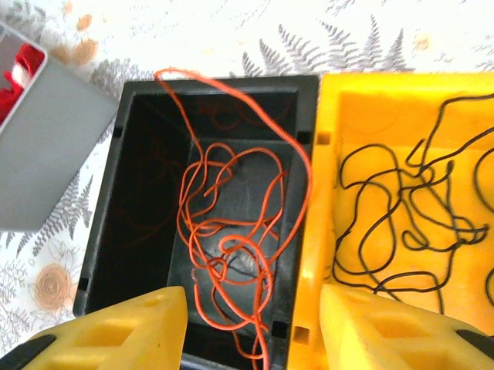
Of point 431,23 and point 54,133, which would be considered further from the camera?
point 54,133

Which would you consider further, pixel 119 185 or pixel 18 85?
pixel 18 85

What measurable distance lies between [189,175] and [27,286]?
19.0 cm

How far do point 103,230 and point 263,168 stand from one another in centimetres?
11.8

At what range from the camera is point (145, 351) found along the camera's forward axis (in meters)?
0.061

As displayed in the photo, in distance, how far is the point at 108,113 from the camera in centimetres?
27.9

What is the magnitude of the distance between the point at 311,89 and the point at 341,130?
1.44 inches

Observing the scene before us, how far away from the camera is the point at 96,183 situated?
0.911 ft

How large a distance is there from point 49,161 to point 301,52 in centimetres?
23.0

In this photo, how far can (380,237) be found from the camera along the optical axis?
0.641 ft

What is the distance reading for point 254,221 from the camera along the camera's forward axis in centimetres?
22.3

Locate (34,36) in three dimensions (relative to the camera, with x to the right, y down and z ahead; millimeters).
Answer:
(-251, -174, 348)

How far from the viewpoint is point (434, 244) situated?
186 mm

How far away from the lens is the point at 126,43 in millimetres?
303

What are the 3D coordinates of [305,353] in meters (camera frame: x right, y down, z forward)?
(0.024, 0.071, 0.126)

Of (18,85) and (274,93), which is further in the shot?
(18,85)

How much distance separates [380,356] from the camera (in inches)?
2.19
